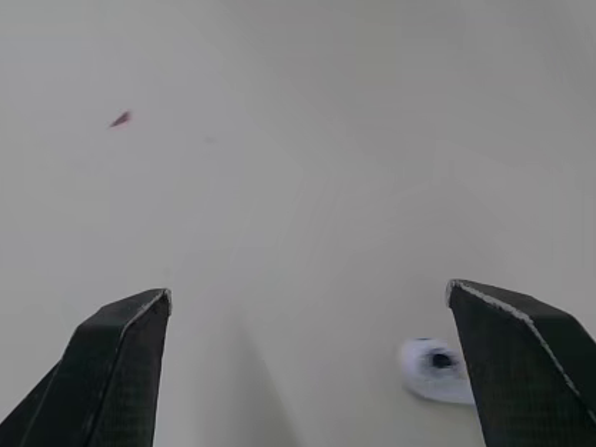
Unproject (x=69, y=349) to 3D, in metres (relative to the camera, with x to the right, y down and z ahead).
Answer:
(-0.030, 0.016, 0.070)

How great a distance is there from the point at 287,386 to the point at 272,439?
13 mm

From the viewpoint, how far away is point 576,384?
0.065 m

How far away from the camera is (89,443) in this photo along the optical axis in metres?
0.059

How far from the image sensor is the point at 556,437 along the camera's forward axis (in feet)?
0.221

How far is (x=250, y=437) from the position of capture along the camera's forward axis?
0.431 feet

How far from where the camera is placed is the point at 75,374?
0.066 m

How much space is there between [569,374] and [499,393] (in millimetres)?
18

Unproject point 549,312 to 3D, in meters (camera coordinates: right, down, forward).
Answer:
(0.034, 0.012, 0.078)

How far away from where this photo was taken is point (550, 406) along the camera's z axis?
69 millimetres

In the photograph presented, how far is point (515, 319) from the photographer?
0.079 m

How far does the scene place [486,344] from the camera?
0.289 feet

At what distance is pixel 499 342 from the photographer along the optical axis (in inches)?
3.28

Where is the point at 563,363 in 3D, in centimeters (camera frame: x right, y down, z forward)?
(3.2, 1.7, 6.8)

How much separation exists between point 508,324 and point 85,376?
0.058 meters

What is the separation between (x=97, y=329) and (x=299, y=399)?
0.073m
